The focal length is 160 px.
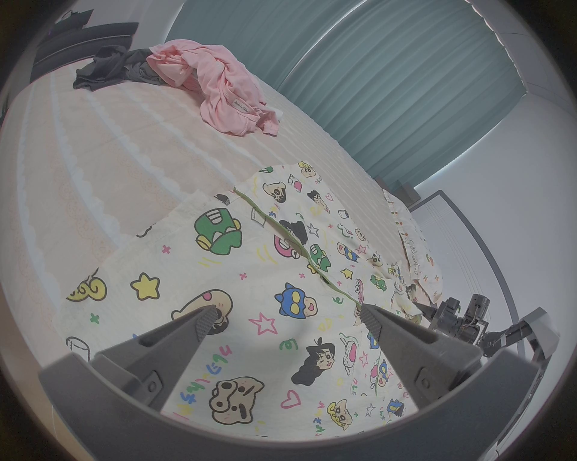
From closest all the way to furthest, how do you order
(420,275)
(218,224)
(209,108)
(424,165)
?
(218,224) < (209,108) < (420,275) < (424,165)

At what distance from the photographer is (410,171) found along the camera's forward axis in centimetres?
129.3

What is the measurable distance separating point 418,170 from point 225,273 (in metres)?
1.919

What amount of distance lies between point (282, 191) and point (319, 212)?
8.9 centimetres

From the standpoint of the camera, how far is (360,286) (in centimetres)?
25.3

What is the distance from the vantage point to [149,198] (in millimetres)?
125

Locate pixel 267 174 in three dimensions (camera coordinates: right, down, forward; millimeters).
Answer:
(-34, -93, 250)

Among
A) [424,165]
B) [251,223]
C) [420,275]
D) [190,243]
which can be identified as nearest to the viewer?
[190,243]

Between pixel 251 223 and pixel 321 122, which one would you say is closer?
pixel 251 223

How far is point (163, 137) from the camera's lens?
0.168 meters

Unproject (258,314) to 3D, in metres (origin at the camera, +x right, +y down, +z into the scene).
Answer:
(-0.028, 0.080, 0.137)

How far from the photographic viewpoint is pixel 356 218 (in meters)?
0.428

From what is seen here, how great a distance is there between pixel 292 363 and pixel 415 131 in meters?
1.789

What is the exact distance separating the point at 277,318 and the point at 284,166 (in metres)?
0.267

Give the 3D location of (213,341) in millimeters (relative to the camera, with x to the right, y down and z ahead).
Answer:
(-59, 89, 101)

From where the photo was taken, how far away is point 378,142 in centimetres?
120.0

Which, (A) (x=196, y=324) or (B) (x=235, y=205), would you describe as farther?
(B) (x=235, y=205)

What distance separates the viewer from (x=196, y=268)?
0.124 metres

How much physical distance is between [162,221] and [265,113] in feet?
1.185

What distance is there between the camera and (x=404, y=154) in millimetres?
1195

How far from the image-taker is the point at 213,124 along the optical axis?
0.801 feet

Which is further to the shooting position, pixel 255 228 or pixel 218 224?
pixel 255 228

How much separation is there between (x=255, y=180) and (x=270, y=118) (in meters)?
0.257
